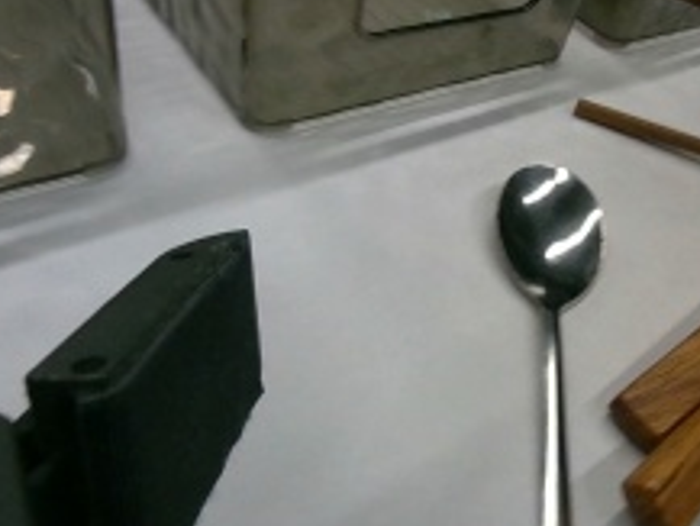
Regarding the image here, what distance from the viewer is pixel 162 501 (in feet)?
0.246

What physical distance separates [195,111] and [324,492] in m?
0.139

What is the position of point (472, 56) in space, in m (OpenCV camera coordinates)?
(0.047, -0.080, 0.262)

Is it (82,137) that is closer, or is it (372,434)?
(372,434)

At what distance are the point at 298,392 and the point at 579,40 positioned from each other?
23.0cm

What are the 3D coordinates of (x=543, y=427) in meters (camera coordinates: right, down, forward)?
(0.049, 0.042, 0.174)

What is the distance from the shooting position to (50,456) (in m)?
0.069

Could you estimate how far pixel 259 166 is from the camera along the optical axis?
0.748ft

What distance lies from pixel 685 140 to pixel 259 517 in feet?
0.689

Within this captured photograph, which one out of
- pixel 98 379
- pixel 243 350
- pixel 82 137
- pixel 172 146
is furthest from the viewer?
pixel 172 146

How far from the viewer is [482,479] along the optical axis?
16.3cm

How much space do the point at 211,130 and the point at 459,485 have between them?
0.457 feet

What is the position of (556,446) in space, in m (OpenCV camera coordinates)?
(0.051, 0.045, 0.169)

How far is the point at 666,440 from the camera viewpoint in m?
0.160

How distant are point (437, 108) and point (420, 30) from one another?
33 mm

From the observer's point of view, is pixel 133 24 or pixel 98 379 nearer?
pixel 98 379

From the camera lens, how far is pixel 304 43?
0.713ft

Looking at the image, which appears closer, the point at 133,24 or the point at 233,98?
the point at 233,98

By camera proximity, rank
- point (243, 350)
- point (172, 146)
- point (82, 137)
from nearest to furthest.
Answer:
point (243, 350), point (82, 137), point (172, 146)

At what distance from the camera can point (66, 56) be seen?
0.609 ft

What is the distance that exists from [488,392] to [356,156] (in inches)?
3.79

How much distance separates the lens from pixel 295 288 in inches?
7.71

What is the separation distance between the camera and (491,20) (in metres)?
0.253
